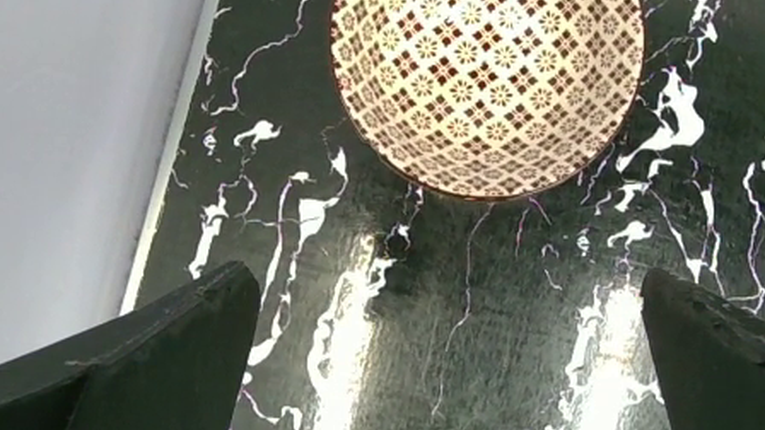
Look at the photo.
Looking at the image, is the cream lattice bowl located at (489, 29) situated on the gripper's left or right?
right

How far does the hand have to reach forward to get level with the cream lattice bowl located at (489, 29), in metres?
0.121 metres

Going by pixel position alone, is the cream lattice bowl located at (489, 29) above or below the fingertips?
above

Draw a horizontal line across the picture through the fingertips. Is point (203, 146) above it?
yes

